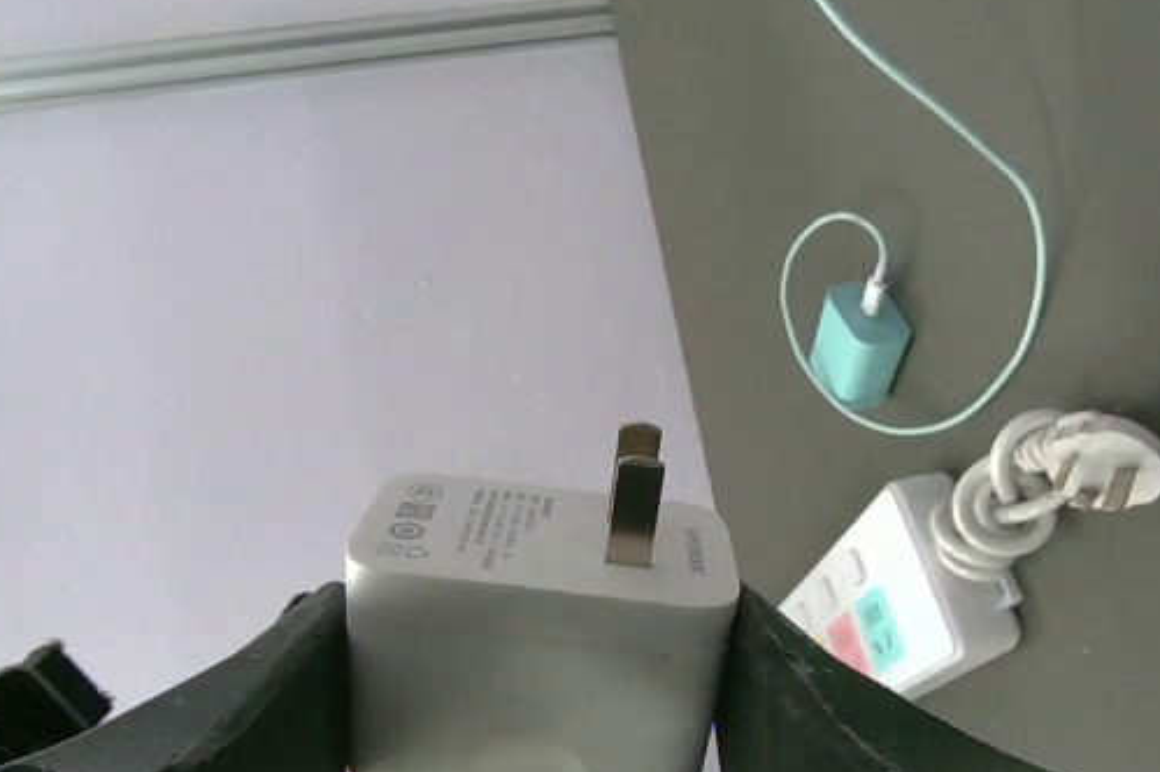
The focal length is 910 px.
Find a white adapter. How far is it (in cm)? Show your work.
Position in the image: (540, 628)
Edges: (352, 665), (719, 665)
Size in the image = 719 − 352 = 367 px
Real size ≈ 5.0 cm
Depth = focal length × real size / size in the image = 910 × 5.0 / 367 = 12.4 cm
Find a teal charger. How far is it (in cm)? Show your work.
Position in the image: (858, 345)
Edges: (818, 330), (900, 362)
Size in the image = √((900 − 818)² + (362 − 330)²) = 88 px
Real size ≈ 4.2 cm
Depth = focal length × real size / size in the image = 910 × 4.2 / 88 = 43.4 cm
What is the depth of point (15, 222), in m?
0.763
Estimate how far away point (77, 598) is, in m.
0.741
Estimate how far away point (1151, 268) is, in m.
0.271
